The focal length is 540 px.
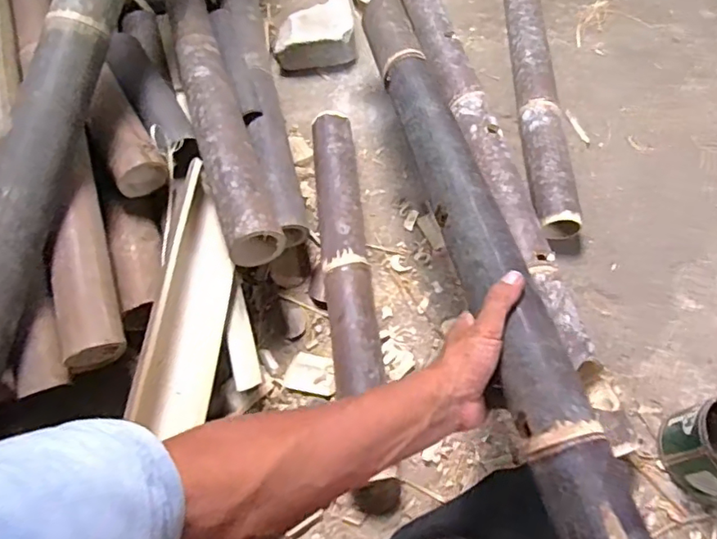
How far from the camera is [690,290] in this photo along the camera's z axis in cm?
77.6

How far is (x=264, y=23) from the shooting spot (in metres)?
1.015

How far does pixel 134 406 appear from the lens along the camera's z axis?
0.616m

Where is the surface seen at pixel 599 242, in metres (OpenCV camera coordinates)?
(0.378, -0.043, 0.813)

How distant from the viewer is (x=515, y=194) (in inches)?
30.45

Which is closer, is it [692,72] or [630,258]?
[630,258]

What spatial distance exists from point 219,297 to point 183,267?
0.062 metres

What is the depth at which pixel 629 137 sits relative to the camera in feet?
2.951

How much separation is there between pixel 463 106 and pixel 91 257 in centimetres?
57.4

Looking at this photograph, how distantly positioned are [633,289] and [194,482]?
0.672 metres

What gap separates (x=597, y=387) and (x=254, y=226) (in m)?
0.483

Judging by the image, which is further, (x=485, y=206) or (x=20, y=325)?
(x=20, y=325)

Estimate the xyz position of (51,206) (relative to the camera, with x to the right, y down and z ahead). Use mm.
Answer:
(-342, -75, 646)

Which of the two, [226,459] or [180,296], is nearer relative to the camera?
[226,459]

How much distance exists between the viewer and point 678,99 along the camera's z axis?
3.078 feet

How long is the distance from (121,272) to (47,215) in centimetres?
12.4

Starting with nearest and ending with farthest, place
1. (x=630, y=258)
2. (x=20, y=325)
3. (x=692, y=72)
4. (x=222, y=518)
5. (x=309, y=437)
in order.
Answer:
(x=222, y=518) → (x=309, y=437) → (x=20, y=325) → (x=630, y=258) → (x=692, y=72)

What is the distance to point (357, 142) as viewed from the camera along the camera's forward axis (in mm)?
906

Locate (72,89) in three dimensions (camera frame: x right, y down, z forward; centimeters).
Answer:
(-33.2, -21.4, 65.0)

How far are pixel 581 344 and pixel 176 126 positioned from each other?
2.079 ft

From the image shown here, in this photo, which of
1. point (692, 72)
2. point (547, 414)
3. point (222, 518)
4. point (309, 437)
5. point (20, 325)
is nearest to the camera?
point (222, 518)

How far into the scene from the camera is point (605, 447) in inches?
17.05

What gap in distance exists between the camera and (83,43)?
0.655m
